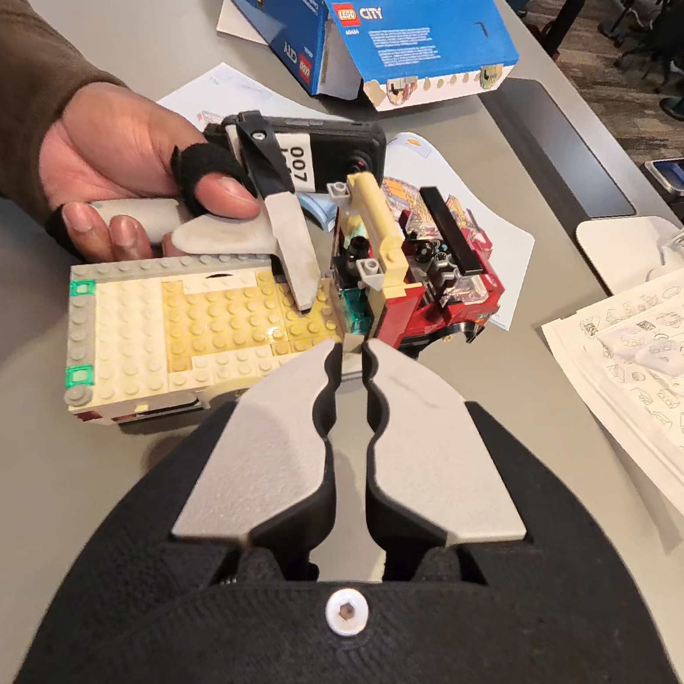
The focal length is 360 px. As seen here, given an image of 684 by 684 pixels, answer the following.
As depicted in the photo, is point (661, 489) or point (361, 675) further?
point (661, 489)

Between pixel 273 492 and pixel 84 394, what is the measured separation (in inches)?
3.73

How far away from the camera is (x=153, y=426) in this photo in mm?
209

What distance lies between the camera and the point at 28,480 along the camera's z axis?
185mm

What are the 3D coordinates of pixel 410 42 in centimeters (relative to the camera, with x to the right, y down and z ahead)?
(6.6, -27.9, 35.2)

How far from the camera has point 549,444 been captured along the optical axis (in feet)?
0.83

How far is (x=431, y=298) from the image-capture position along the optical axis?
16.0 cm

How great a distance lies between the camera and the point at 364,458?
0.22m

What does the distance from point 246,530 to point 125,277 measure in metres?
0.13

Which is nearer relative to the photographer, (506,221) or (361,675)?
(361,675)

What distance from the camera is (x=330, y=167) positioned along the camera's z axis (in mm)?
258

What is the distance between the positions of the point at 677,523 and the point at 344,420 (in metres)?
0.26

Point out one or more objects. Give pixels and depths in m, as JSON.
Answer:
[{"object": "grey table", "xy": [23, 493], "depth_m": 0.182}, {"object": "brick-built truck model", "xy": [216, 323], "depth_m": 0.152}]

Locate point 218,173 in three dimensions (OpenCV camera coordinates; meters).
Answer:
(-0.054, -0.074, 0.167)

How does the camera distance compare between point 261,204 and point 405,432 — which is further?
point 261,204

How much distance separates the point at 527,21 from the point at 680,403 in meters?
3.76

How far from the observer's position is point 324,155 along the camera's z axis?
0.25 m

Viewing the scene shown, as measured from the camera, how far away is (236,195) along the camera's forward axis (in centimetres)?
16.5
